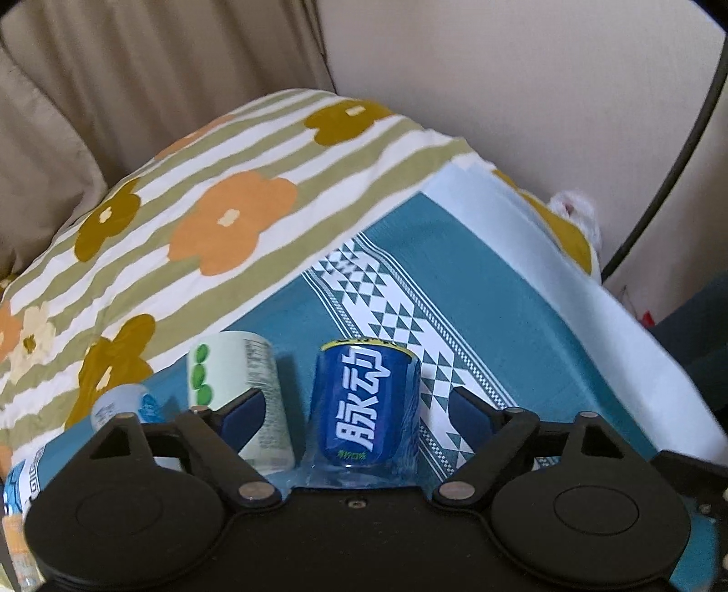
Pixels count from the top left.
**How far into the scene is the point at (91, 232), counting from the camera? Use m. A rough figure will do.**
0.68 m

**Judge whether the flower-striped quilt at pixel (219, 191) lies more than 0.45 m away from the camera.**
Yes

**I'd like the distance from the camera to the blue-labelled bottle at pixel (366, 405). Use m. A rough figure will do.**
0.16 m

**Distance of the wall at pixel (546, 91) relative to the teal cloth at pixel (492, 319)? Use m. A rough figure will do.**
0.53 m

